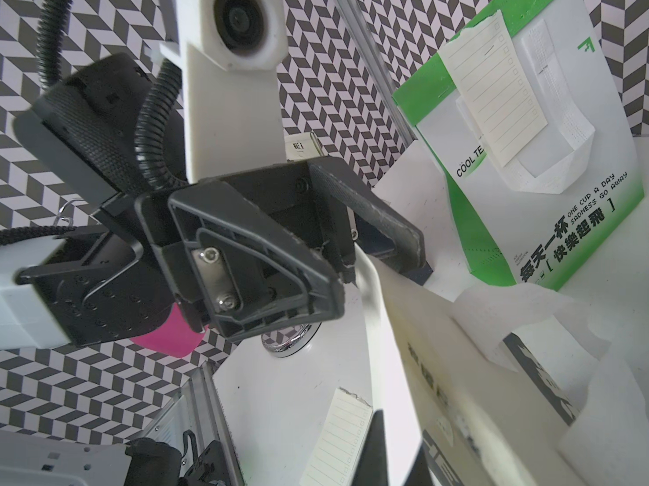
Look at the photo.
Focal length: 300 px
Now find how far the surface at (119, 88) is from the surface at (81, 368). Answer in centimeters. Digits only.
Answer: 59.7
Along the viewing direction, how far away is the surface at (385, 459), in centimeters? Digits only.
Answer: 6.8
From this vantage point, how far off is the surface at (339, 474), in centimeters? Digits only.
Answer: 33.4
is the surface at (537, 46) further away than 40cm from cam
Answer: No
